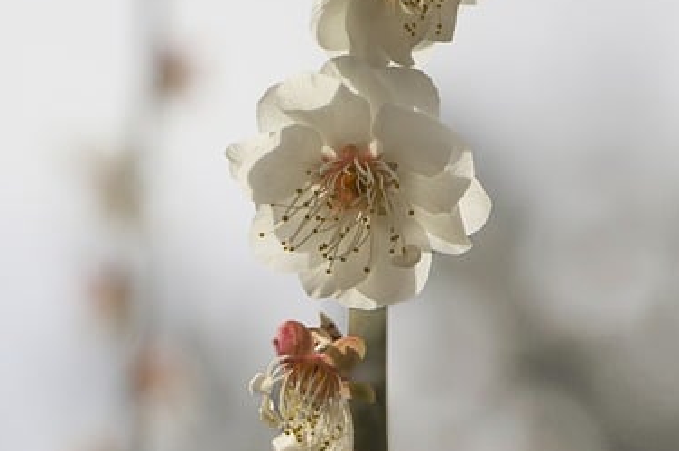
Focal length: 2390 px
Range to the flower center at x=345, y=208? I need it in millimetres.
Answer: 238 millimetres or so.
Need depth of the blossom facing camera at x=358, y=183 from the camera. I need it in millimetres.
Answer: It's roughly 238 millimetres from the lens.
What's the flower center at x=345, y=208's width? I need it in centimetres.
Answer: About 1.4 centimetres across.
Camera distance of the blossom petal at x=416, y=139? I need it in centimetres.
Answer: Estimated at 22.9 centimetres.
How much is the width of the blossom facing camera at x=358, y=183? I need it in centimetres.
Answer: Close to 2.4 centimetres.
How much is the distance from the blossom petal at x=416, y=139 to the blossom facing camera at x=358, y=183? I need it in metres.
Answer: approx 0.011 metres
